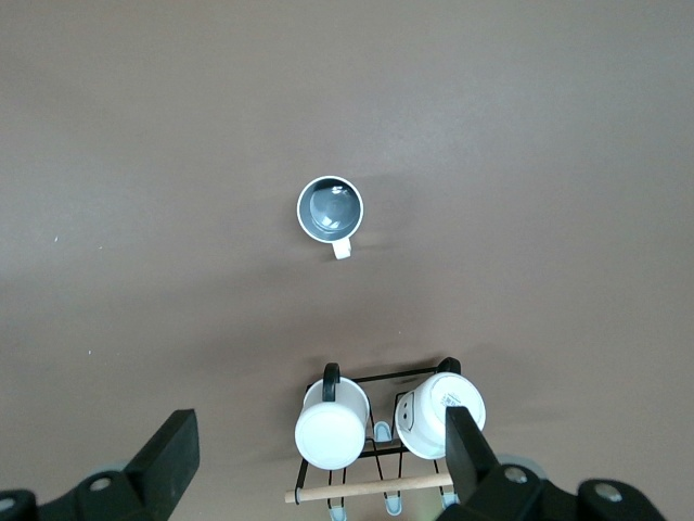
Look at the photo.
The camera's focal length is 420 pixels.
Would moving the gripper 20 cm in its pointing direction leave it still before the cup seen at 331,205? (yes/no) Answer: Yes.
Which way in the onboard image, up or down, gets the tool pointing at the cup seen at 331,205? Tell me briefly. Answer: Needs to go up.
